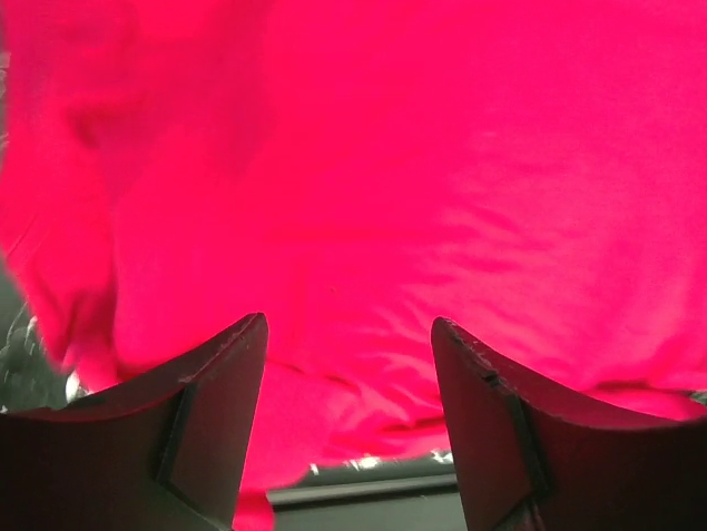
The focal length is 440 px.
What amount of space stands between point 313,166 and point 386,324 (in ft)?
0.40

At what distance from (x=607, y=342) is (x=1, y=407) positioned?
443 millimetres

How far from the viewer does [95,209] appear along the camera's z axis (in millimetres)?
218

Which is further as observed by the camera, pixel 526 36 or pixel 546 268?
pixel 546 268

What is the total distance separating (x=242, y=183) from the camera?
23.3 centimetres

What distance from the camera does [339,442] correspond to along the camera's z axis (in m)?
0.33

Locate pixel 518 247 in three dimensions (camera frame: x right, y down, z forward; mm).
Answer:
(116, -12, 306)

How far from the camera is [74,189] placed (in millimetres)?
211

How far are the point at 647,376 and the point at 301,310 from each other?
0.35 metres

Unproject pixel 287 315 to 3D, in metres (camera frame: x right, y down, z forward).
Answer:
(-0.041, 0.032, 0.274)

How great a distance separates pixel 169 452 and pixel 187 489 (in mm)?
13

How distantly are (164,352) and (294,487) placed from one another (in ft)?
0.55

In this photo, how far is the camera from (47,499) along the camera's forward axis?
5.0 cm

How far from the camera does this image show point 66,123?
196mm

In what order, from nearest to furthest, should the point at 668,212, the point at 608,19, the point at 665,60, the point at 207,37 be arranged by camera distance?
the point at 207,37, the point at 608,19, the point at 665,60, the point at 668,212

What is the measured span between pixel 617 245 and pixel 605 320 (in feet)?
0.23

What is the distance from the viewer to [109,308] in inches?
9.29

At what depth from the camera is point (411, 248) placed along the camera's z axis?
28.1 cm

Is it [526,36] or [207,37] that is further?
[526,36]

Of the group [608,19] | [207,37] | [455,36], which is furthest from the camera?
[608,19]

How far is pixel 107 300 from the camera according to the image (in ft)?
0.77

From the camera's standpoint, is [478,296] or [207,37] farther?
[478,296]

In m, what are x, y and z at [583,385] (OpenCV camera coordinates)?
(0.207, 0.108, 0.386)
